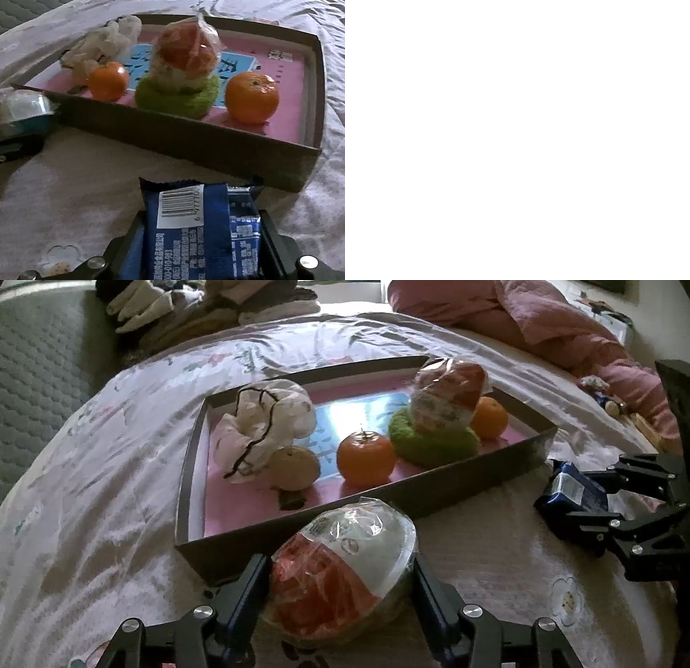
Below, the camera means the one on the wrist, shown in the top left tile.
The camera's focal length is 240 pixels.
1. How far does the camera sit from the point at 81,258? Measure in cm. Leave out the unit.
11.5
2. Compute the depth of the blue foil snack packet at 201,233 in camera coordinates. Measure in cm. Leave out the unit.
9.4
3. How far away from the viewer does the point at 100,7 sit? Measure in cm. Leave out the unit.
53.2
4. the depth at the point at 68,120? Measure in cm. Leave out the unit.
19.7
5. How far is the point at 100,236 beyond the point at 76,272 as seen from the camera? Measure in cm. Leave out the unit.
5.5
